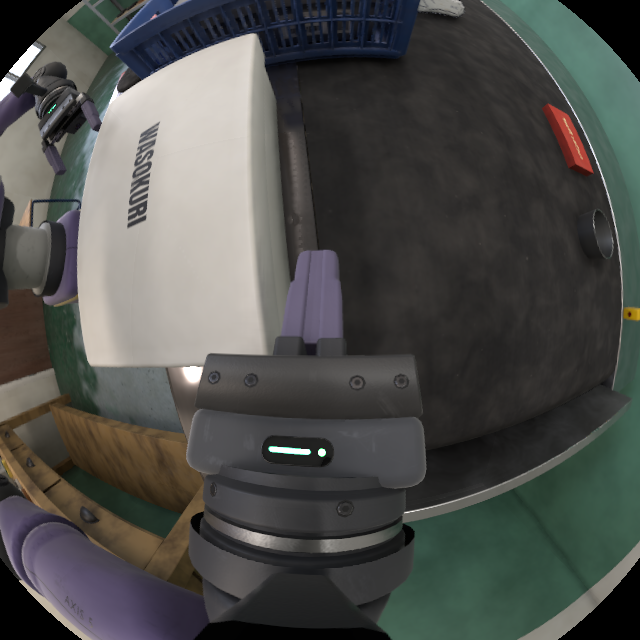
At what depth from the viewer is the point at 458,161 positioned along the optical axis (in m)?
0.223

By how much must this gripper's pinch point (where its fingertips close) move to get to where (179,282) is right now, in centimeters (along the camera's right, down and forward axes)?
(-9.2, 0.7, 1.1)

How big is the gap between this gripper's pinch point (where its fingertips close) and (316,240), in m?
0.130

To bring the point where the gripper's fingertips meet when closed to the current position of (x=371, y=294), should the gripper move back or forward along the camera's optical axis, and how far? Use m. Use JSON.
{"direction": "forward", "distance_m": 0.124}

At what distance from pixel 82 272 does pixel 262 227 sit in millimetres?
188

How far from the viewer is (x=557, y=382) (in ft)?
0.797

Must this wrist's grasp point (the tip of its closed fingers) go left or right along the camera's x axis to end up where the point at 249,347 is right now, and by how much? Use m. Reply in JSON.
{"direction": "left", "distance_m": 0.042}

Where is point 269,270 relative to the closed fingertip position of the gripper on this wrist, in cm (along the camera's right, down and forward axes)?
(-3.3, -0.2, 3.0)

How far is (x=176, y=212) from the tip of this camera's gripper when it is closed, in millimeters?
107

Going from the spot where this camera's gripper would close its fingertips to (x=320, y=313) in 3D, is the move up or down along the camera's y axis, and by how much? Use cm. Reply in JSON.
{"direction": "down", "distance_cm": 2.9}

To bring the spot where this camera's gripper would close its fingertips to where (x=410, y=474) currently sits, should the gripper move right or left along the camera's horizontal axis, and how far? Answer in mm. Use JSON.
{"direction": "right", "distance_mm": 23}

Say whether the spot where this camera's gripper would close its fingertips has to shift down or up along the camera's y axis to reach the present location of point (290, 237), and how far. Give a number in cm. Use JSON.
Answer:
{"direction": "up", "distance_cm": 5.8}

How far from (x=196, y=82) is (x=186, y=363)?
0.801 feet

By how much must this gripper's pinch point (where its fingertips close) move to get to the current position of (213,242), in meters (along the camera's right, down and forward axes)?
(-0.065, -0.017, 0.007)

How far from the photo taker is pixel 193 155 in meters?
0.127

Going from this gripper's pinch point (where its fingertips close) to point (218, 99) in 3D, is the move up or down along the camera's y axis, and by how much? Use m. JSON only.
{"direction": "up", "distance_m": 0.143}

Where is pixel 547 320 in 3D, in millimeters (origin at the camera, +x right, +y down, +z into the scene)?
(327, 1, 235)

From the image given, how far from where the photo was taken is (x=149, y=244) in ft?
0.448

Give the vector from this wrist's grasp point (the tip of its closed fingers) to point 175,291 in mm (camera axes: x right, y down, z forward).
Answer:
(-95, 12, 12)

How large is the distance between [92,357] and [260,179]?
0.219 metres
